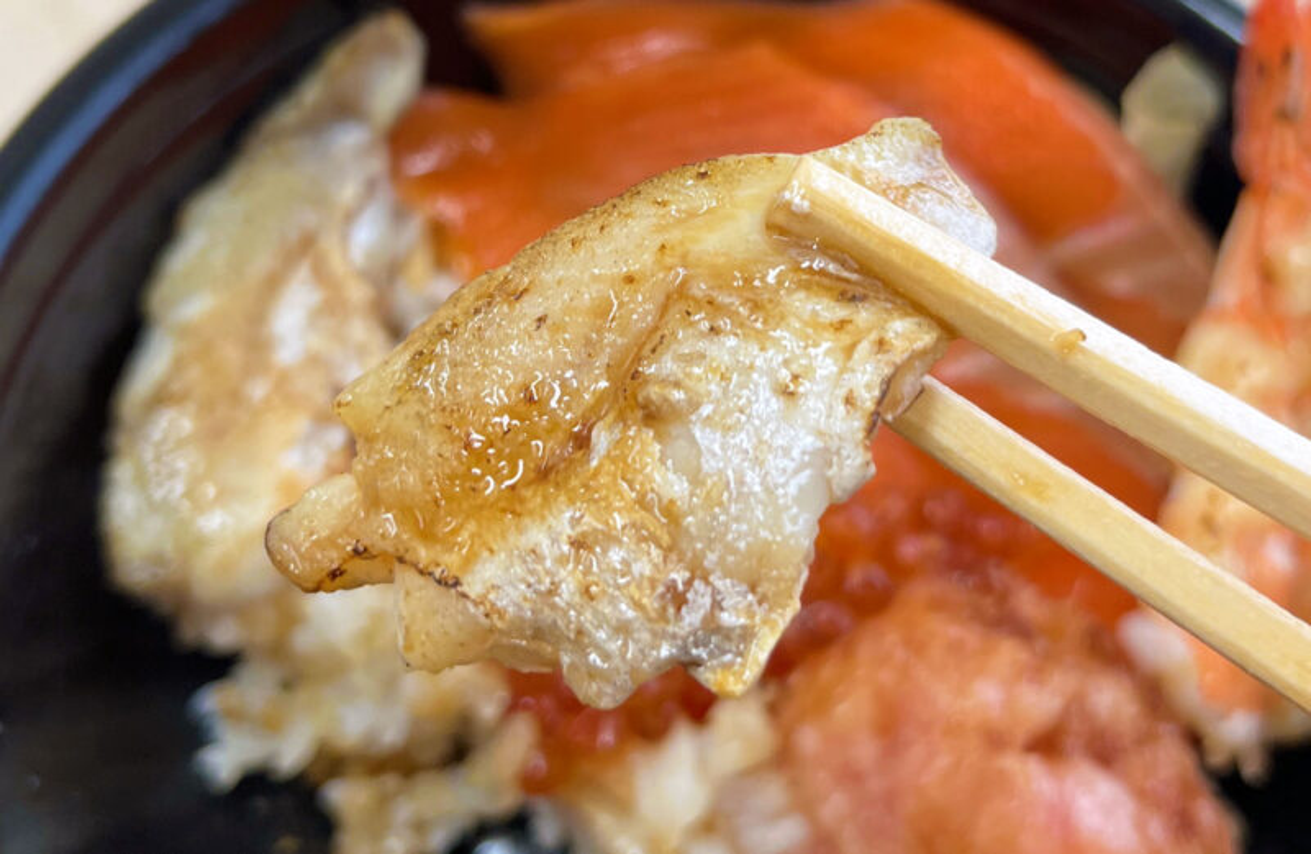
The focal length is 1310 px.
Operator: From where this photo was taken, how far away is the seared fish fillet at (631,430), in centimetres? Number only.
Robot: 8.9
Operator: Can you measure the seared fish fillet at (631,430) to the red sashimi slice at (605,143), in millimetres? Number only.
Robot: 73
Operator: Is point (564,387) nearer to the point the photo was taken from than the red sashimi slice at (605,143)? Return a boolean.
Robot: True
